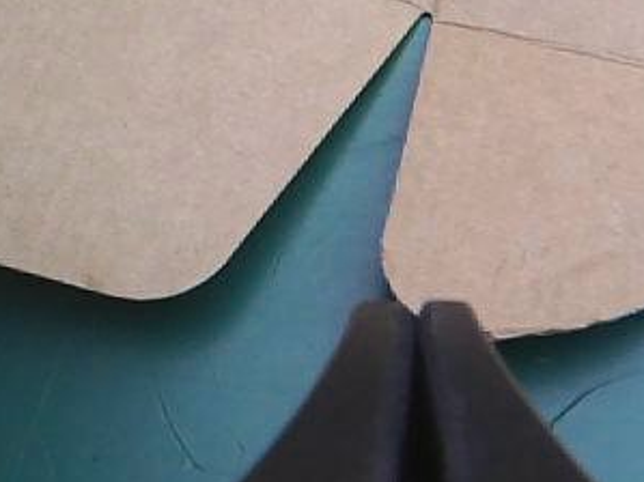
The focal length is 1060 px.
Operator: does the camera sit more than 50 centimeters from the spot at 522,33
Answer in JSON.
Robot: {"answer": false}
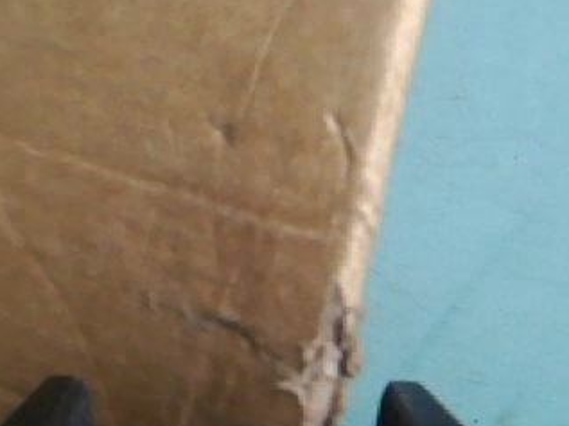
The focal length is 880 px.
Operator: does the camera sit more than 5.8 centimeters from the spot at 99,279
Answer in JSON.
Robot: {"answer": true}
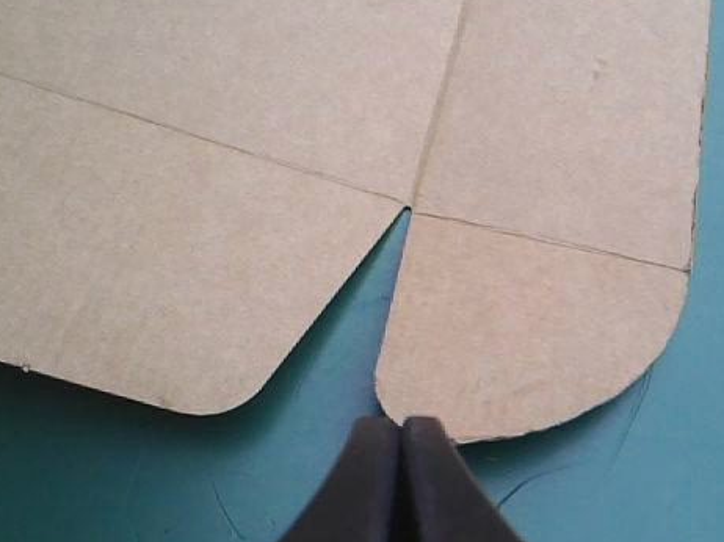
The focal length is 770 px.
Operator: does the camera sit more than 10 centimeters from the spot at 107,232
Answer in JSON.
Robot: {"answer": true}
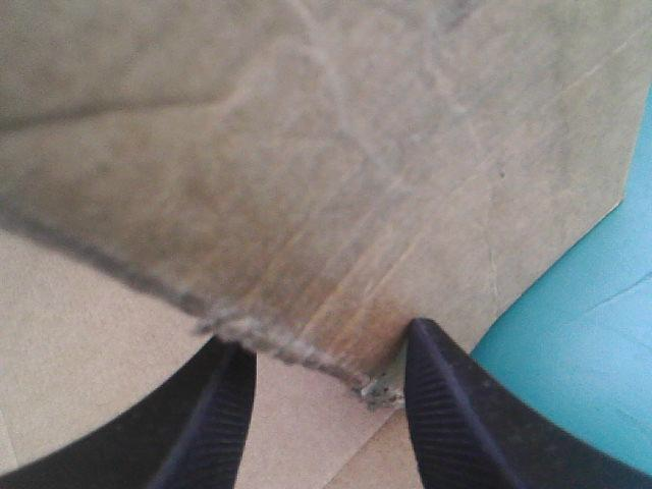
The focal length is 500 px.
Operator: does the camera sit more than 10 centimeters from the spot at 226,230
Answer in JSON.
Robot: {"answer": false}
